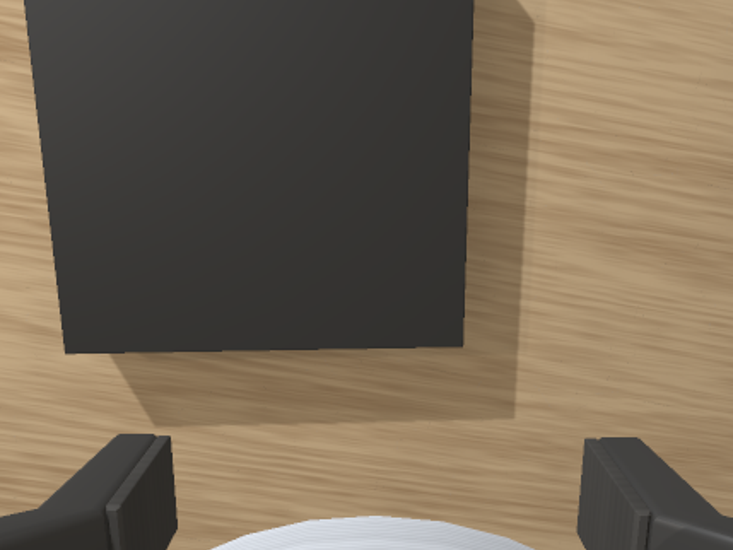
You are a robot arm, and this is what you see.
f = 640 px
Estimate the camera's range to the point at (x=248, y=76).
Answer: about 35.3cm
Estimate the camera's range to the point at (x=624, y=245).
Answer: about 43.1cm
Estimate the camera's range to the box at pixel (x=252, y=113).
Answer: about 35.7cm
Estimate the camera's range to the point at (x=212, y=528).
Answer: about 45.8cm
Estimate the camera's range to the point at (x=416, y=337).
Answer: about 38.6cm
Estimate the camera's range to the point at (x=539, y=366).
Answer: about 44.5cm
